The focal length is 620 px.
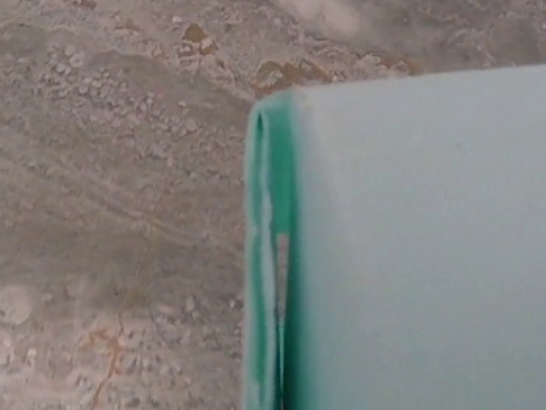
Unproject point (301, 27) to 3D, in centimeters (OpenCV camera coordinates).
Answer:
(0.8, -4.9, 17.5)

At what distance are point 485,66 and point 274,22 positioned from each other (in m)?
0.064

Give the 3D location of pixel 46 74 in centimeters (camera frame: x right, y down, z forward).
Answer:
(-5.9, -3.4, 16.2)

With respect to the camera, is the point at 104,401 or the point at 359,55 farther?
the point at 359,55

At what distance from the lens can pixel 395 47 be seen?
17.9 centimetres

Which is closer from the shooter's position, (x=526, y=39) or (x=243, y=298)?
(x=243, y=298)

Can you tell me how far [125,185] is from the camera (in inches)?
6.38

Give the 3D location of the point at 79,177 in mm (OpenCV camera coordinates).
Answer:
(-50, -7, 160)

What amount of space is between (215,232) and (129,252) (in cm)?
2.3

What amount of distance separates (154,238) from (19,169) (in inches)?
1.50

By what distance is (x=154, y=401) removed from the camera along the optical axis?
0.156m

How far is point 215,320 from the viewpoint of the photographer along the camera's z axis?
161 millimetres

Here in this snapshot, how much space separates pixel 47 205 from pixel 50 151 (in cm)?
1.4

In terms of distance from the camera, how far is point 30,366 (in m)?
0.153

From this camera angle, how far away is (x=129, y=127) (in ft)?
0.538

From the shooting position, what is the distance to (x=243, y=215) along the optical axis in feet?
0.546

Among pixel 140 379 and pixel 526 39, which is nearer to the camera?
pixel 140 379

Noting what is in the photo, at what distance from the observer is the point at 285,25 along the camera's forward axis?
17.5 cm

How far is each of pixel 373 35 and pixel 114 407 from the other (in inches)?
4.89

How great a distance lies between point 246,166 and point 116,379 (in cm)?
6.4

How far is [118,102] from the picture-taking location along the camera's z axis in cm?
16.4
